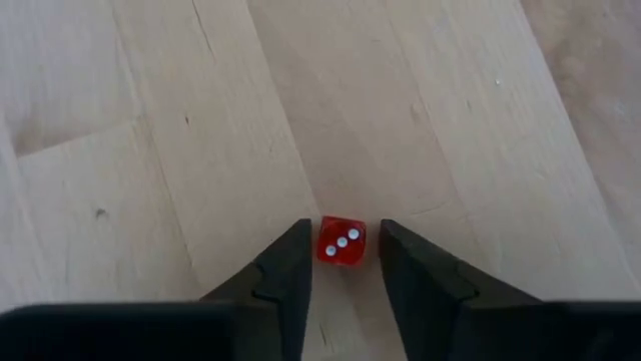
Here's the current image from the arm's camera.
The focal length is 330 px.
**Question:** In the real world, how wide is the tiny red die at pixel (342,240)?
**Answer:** 1.4 centimetres

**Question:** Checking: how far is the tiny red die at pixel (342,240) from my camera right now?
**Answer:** 10.0 centimetres

